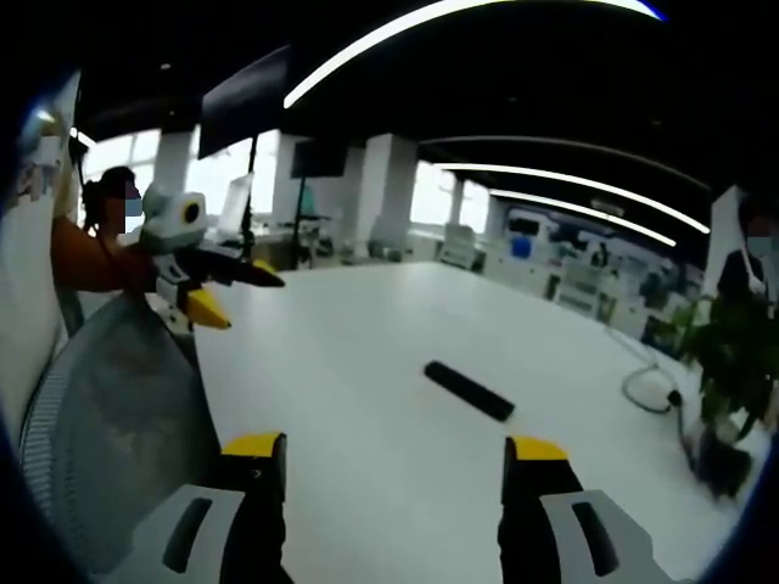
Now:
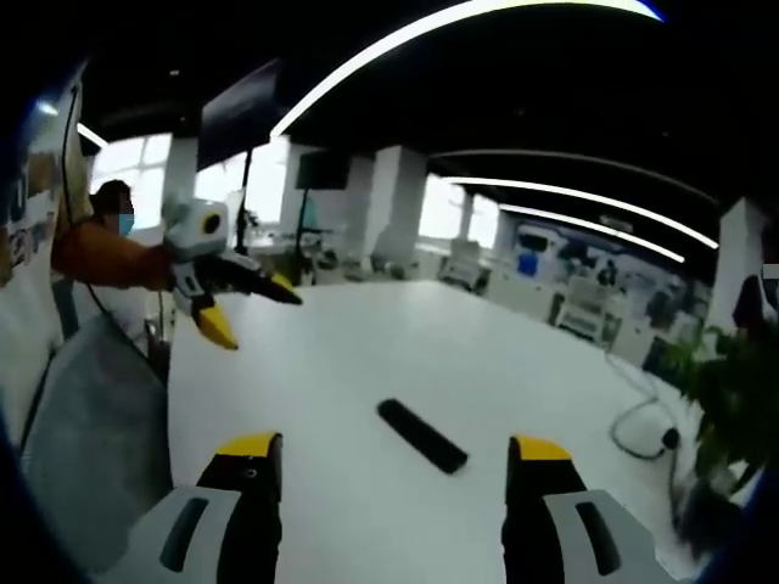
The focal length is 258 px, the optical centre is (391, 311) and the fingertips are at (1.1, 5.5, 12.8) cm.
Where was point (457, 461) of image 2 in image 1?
[504, 409]
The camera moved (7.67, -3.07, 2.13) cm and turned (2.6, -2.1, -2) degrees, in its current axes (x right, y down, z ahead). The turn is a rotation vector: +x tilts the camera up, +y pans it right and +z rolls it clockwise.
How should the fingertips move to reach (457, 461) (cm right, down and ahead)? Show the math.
Match in image 1: (504, 409)
Lens distortion: too large to triangulate
Estimated depth ≈ 27.3 cm
Right of the camera ≈ 8.1 cm
Down from the camera ≈ 18.6 cm
Offset = (right, down, depth) − fingertips = (8.1, 18.6, 27.3) − (1.1, 5.5, 12.8) = (7.0, 13.1, 14.5) cm
If I closed now, would that point be between the fingertips? no
